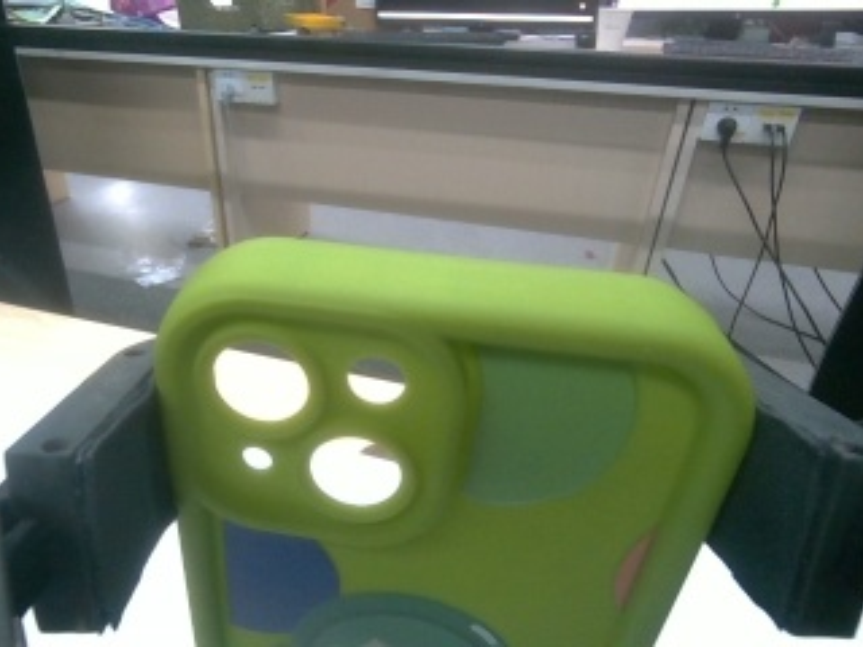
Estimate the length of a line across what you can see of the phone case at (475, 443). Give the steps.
Actual size: about 7.7 cm
Endpoints: (168, 443), (745, 443)
Size in the image = 745 - 168 = 577 px
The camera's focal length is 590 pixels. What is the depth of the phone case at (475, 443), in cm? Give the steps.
Distance = focal length * actual size / size in the image = 590 * 7.7 / 577 = 7.9 cm
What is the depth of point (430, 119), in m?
1.497
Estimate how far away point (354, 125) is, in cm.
155.9
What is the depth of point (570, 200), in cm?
149.9
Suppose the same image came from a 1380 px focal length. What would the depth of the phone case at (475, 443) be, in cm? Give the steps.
Distance = focal length * actual size / size in the image = 1380 * 7.7 / 577 = 18.4 cm
